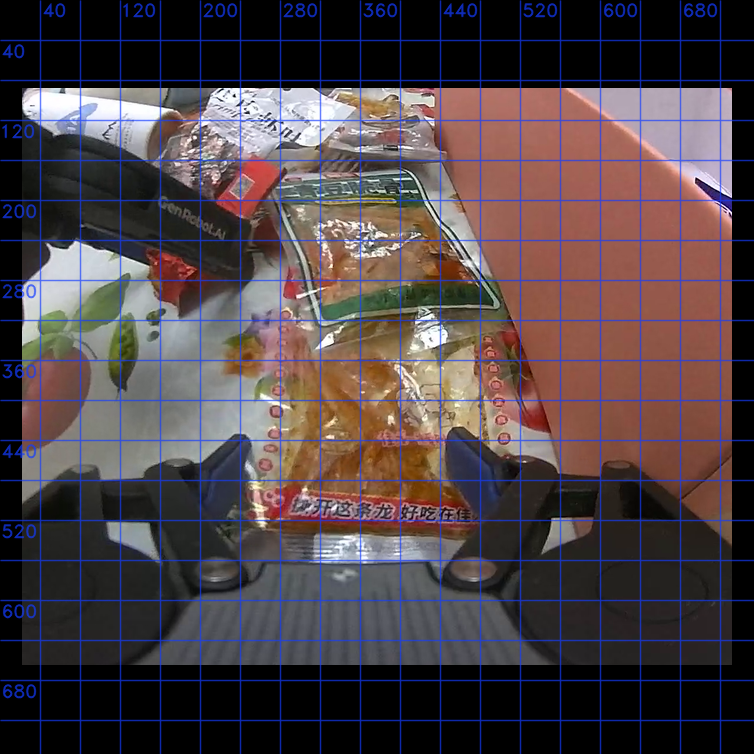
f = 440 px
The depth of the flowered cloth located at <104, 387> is 18.6cm.
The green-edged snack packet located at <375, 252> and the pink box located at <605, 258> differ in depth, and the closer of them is the pink box.
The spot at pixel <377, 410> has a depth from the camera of 16.8cm.
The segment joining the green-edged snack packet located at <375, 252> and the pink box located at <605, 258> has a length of 12.8cm.
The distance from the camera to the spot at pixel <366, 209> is 24.0cm.
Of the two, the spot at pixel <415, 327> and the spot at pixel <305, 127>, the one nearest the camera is the spot at pixel <415, 327>.
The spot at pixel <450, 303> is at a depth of 20.5cm.
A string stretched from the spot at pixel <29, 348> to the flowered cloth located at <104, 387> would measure 7.8cm.
